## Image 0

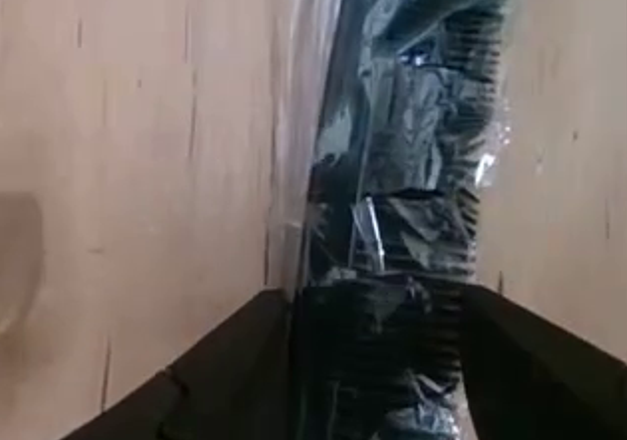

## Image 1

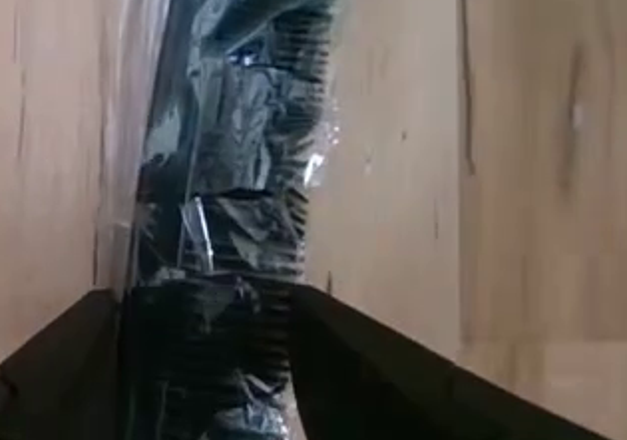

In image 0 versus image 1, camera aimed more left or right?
left

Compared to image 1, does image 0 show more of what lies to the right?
no

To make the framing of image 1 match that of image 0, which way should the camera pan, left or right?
left

